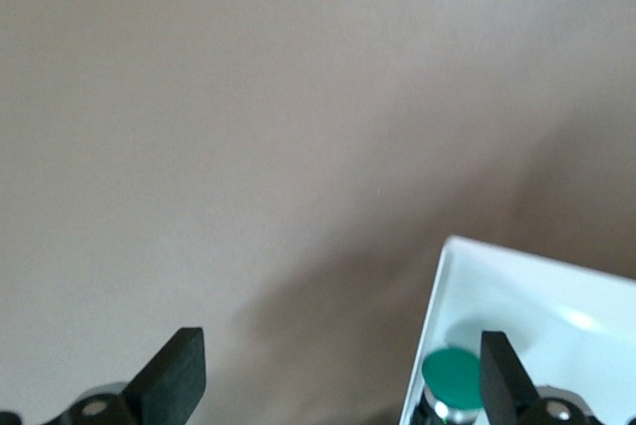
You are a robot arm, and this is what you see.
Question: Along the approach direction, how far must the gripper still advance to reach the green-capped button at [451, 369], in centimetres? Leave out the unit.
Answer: 6.5

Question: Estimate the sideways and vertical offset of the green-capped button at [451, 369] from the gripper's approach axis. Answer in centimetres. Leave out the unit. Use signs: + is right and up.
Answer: [4.8, -4.7]

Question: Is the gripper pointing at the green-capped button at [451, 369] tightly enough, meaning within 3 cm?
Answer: No

